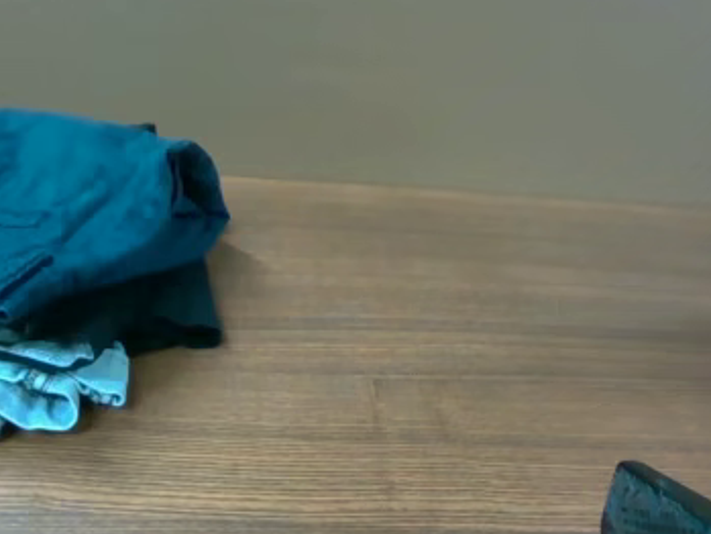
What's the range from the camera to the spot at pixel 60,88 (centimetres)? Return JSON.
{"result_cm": 53.7}
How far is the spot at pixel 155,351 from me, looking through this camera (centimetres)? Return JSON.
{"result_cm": 37.6}
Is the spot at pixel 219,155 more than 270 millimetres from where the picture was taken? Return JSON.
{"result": true}
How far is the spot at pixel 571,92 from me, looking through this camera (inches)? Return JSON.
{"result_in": 23.5}
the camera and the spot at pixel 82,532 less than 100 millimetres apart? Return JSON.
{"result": false}
